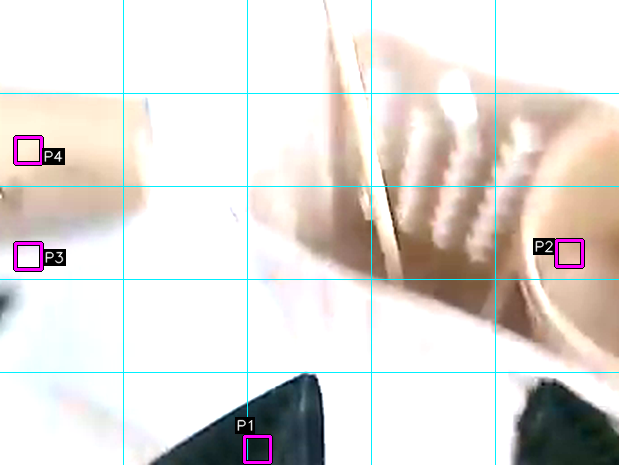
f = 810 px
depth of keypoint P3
approximately 38 centimeters
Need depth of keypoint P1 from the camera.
approximately 11 centimeters
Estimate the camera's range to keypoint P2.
approximately 35 centimeters
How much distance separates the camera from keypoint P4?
approximately 33 centimeters
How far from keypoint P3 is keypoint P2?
approximately 24 centimeters
